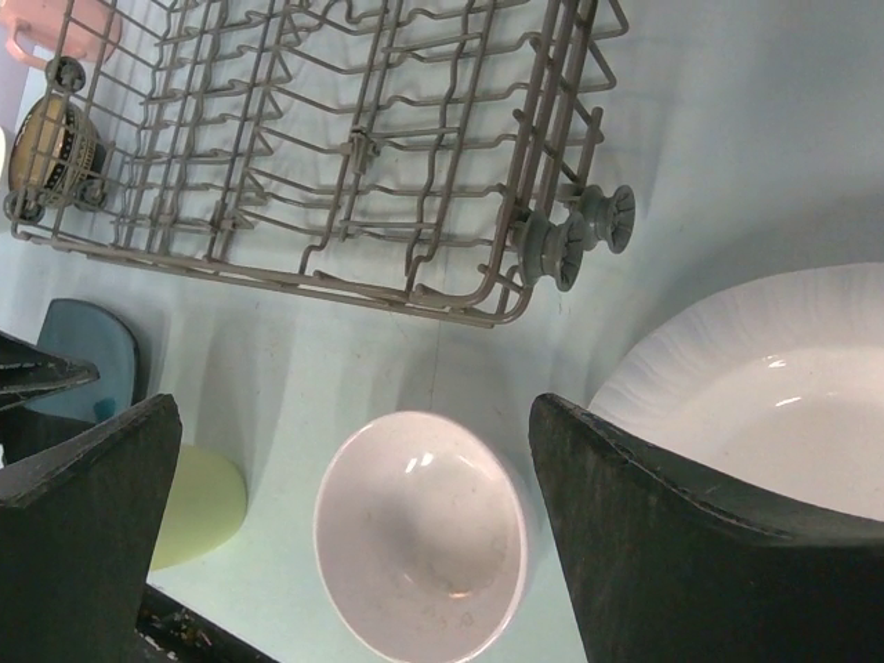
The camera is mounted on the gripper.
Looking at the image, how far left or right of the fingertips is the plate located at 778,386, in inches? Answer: 6.3 in to the right
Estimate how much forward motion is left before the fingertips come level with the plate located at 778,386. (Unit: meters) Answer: 0.043 m
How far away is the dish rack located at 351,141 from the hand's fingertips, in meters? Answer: 0.284 m
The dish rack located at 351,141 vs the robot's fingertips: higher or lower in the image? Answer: higher
